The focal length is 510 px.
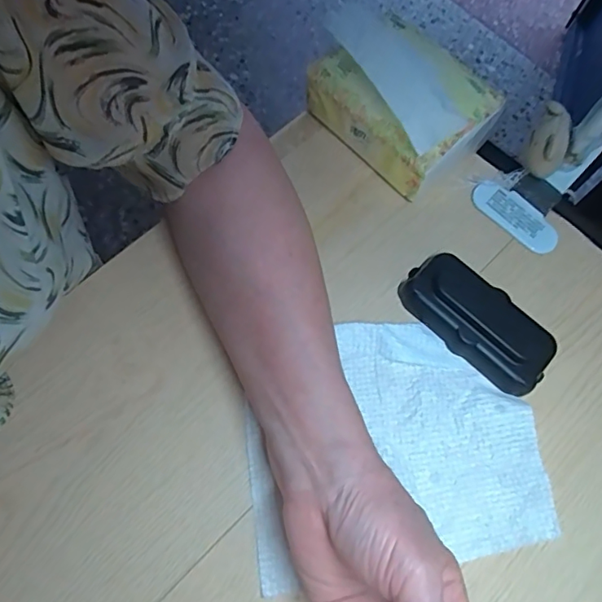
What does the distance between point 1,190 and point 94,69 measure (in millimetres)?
75

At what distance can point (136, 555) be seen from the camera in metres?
0.305

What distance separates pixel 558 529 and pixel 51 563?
1.017ft

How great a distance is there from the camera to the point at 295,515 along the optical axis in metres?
0.268

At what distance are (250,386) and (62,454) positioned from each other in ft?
0.429

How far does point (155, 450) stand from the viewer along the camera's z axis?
1.069 ft

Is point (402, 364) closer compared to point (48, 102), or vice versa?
point (48, 102)

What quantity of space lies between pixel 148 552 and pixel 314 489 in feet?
0.389

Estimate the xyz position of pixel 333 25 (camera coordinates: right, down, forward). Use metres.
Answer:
(0.095, -0.802, 1.481)

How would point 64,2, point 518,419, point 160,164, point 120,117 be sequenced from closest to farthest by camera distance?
point 64,2, point 120,117, point 160,164, point 518,419

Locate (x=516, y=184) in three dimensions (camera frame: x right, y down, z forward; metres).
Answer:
(0.169, -0.092, 0.399)

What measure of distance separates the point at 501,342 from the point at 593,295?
0.103 metres

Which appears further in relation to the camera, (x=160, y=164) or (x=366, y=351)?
(x=366, y=351)

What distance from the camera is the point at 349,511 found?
250 mm

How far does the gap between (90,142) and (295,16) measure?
52.76 inches

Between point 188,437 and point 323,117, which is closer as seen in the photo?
point 188,437

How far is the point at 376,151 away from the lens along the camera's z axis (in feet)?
1.253

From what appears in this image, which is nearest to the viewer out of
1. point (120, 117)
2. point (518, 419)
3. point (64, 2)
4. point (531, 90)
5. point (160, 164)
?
point (64, 2)

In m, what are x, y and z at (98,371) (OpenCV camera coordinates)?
(-0.138, 0.048, 0.346)

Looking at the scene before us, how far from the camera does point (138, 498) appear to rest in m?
0.316

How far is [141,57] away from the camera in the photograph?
10.46 inches

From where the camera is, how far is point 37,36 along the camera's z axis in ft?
0.734

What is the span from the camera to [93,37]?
9.61 inches
